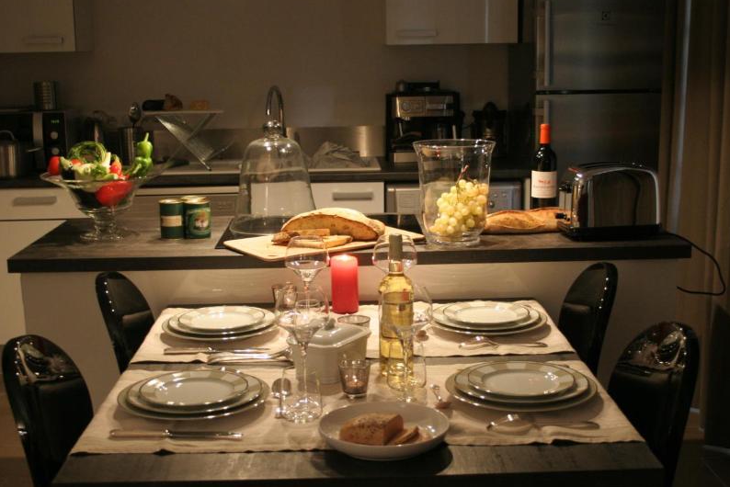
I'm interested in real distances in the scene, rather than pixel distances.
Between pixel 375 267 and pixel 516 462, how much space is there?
1095 millimetres

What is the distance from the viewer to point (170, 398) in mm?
1917

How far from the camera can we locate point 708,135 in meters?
3.62

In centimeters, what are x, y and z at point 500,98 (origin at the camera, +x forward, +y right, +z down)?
(505, 68, -72)

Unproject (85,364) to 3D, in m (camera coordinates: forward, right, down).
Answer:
(2.77, -0.77, 0.33)

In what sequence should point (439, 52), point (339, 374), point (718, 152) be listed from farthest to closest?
point (439, 52)
point (718, 152)
point (339, 374)

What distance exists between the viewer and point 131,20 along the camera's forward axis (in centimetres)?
496

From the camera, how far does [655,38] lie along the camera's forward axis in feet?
14.0

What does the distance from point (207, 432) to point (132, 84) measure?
3518 mm

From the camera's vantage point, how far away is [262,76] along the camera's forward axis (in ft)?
16.5

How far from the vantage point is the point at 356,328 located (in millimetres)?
2070

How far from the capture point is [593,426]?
179cm

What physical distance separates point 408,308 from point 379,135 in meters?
3.06

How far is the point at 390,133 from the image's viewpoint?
489 cm

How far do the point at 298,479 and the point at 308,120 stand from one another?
357 centimetres

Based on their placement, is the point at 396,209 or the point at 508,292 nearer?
the point at 508,292

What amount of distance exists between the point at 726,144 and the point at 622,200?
0.94 meters

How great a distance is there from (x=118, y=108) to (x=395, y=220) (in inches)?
95.7

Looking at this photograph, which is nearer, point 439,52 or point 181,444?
point 181,444

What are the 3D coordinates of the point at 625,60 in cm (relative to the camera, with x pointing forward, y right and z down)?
(425, 110, -77)

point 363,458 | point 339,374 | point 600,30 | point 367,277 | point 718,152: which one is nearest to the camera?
point 363,458

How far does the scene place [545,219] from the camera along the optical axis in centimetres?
288

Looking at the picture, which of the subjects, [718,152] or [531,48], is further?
[531,48]
